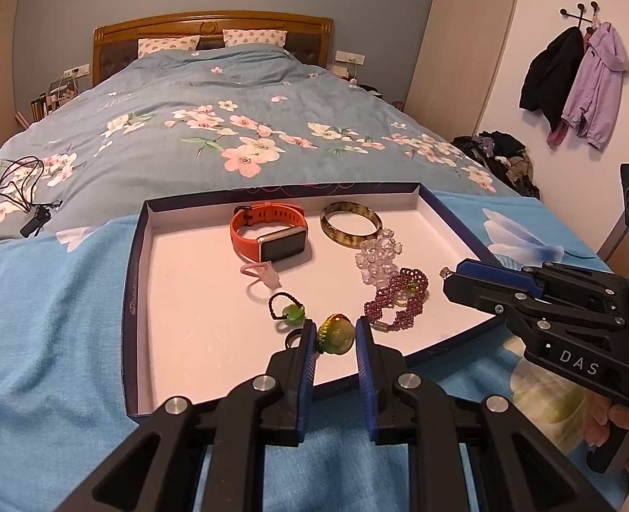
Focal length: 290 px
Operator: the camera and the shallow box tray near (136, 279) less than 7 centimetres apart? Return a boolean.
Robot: False
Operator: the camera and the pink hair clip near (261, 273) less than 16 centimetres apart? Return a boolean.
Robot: False
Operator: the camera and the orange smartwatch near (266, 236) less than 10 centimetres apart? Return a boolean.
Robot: False
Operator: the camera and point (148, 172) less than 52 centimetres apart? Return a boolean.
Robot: True
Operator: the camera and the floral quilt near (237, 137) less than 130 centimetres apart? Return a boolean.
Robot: True
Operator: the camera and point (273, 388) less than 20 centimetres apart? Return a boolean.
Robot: True
